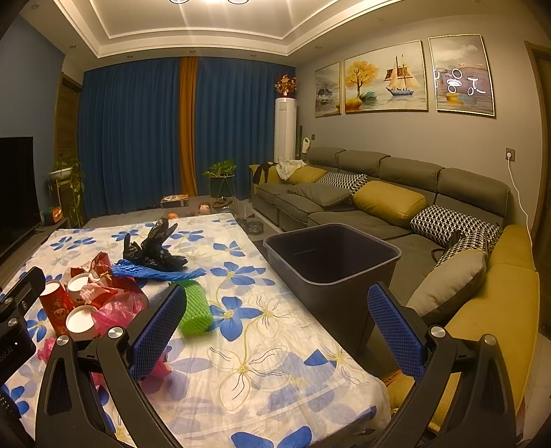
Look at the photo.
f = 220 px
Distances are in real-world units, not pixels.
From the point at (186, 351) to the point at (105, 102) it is 3.7 m.
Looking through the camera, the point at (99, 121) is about 2.2 m away.
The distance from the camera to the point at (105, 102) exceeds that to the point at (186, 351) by 1.9 m.
